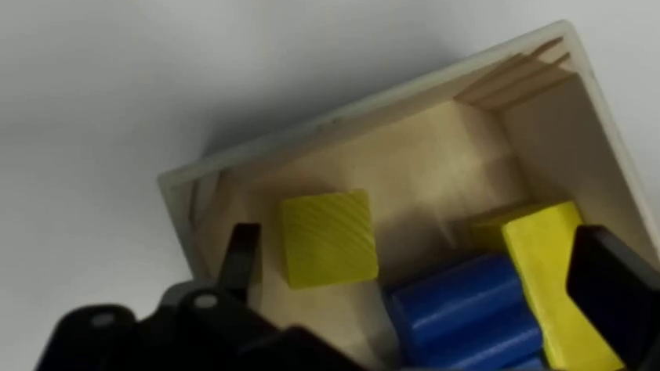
straight-line distance the shallow wooden tray at 555,138 to the blue block at 466,318: 6.8 centimetres
the small yellow block at 331,239 depth from viewpoint: 19.3 centimetres
depth at the shallow wooden tray at 555,138: 20.0 centimetres
sensor-to-blue block at 466,318 distance: 19.3 centimetres
camera depth of the surface at 465,108: 23.3 centimetres
measured depth of the surface at 420,199: 22.6 centimetres
the surface at 342,258 depth: 19.3 centimetres
